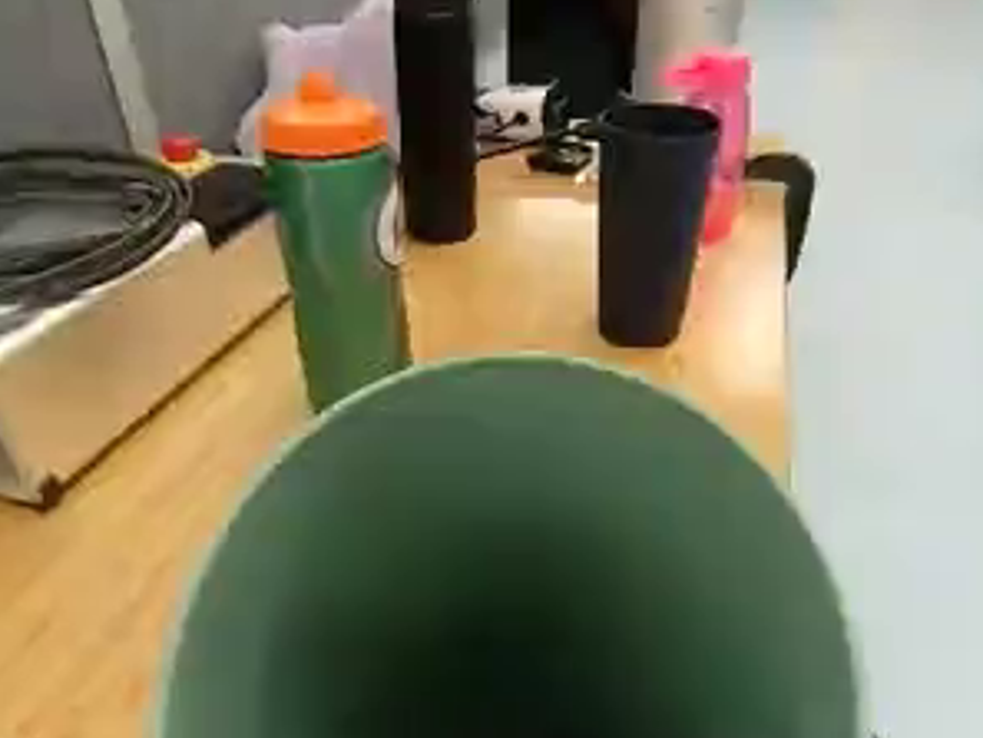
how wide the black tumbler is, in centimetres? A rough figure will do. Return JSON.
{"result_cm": 8}
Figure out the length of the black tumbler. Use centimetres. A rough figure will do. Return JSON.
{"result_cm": 18}
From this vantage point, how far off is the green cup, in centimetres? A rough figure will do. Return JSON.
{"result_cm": 18}
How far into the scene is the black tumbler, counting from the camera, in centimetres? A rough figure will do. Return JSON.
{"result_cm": 57}
